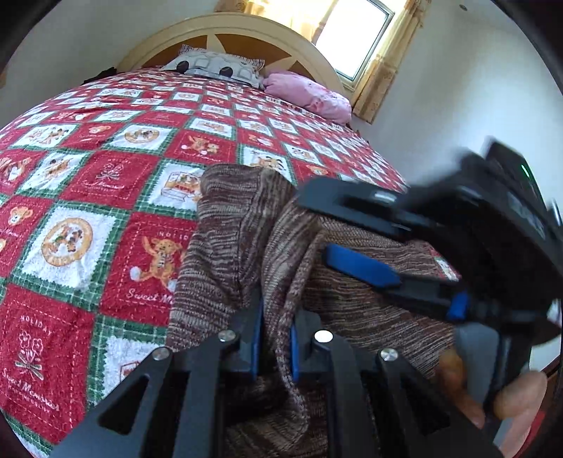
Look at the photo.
Question: depth from camera for point x=177, y=108
1) 14.2 in
2) 30.3 in
3) 6.7 in
Answer: 1

Question: Please report the distance between the lens and the pink pillow @ x=310, y=94.
1) 79.9 in
2) 39.7 in
Answer: 2

Question: Camera distance of the red patchwork quilt @ x=105, y=175?
1) 6.3 in
2) 9.8 in
Answer: 1

Question: am i right that the grey pillow @ x=214, y=67 is further from camera than point x=232, y=295
1) Yes
2) No
Answer: 1

Question: Which is closest to the camera between point x=339, y=169 and point x=312, y=61?
1) point x=312, y=61
2) point x=339, y=169
Answer: 2

